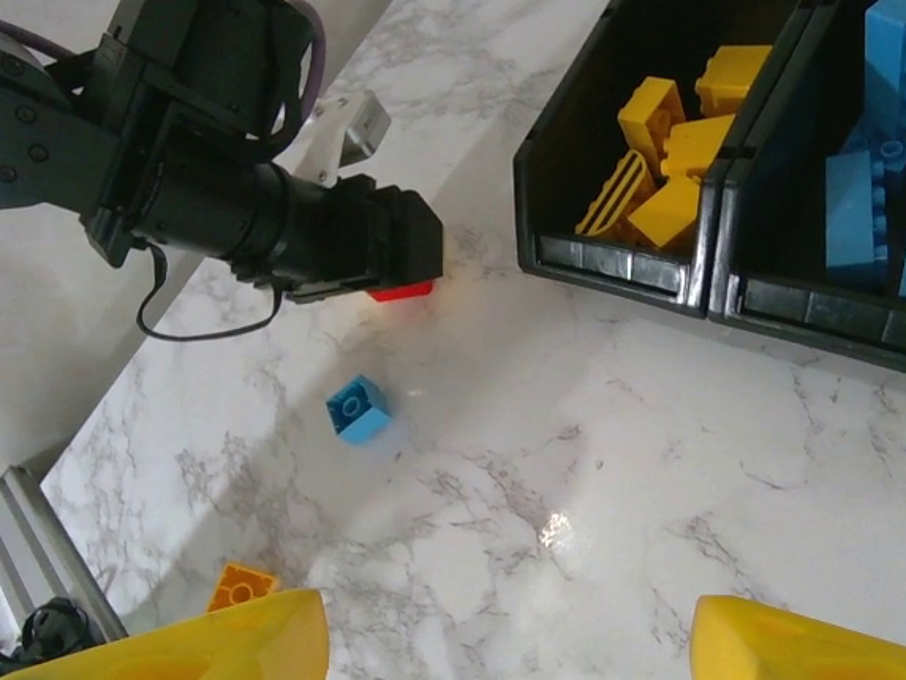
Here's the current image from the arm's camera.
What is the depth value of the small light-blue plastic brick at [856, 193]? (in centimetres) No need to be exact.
29 cm
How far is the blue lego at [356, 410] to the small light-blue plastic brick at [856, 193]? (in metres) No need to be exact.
0.30 m
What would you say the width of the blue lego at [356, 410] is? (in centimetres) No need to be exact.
4 cm
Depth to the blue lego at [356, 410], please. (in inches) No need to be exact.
16 in
